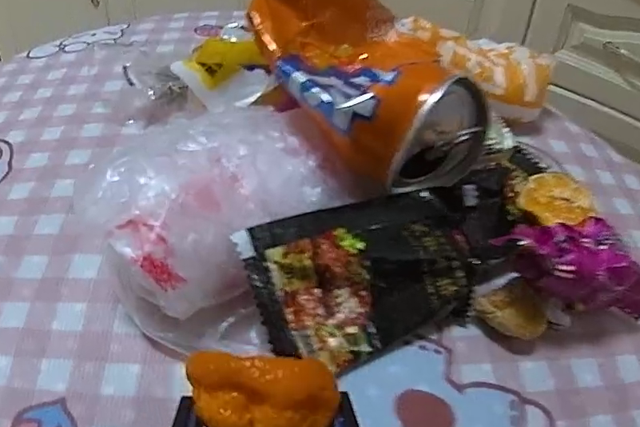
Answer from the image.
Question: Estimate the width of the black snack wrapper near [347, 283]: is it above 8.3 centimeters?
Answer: no

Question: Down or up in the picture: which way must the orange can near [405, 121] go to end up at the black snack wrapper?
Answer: down

